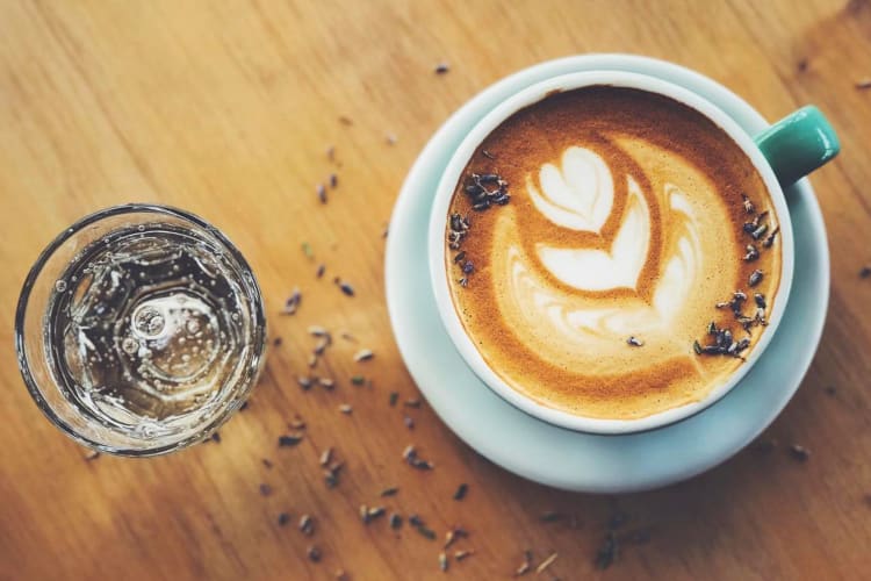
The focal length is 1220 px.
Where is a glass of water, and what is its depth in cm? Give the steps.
Position in the image: (141, 329)
Opposite edges: (62, 429), (217, 231)
Span in the image = √((217 − 62)² + (429 − 231)²) = 251 px
Actual span ≈ 8.2 cm
Depth = focal length × actual span / span in the image = 1220 × 8.2 / 251 = 39.9 cm
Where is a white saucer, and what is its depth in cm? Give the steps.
Position in the image: (567, 445)
Opposite edges: (386, 264), (797, 386)
Span in the image = √((797 − 386)² + (386 − 264)²) = 429 px
Actual span ≈ 13.2 cm
Depth = focal length × actual span / span in the image = 1220 × 13.2 / 429 = 37.5 cm
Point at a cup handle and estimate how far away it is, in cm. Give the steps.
Position in the image: (798, 144)
Opposite edges: (769, 163), (829, 123)
Span in the image = √((829 − 769)² + (163 − 123)²) = 72 px
Actual span ≈ 2.0 cm
Depth = focal length × actual span / span in the image = 1220 × 2.0 / 72 = 33.9 cm
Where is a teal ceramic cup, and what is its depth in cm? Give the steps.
Position in the image: (762, 151)
Opposite edges: (448, 329), (828, 123)
Span in the image = √((828 − 448)² + (329 − 123)²) = 432 px
Actual span ≈ 12.3 cm
Depth = focal length × actual span / span in the image = 1220 × 12.3 / 432 = 34.7 cm
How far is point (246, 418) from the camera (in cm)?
40.8
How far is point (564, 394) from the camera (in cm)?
35.4
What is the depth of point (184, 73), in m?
0.405
